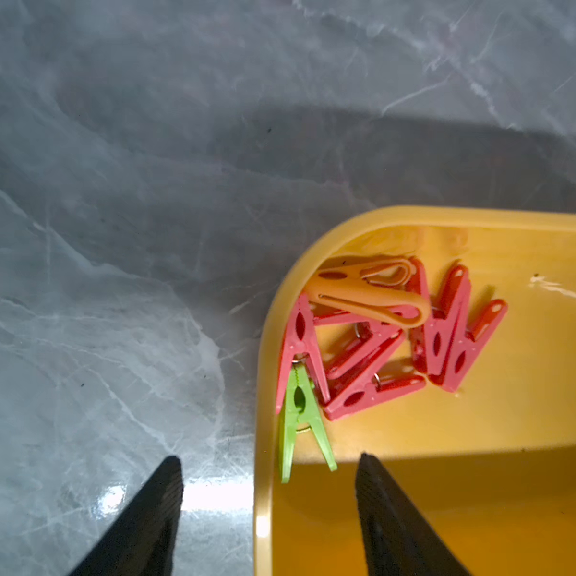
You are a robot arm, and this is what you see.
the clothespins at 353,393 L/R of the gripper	right
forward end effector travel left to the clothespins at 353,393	62 mm
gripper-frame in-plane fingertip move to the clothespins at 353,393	39 mm right and 32 mm down
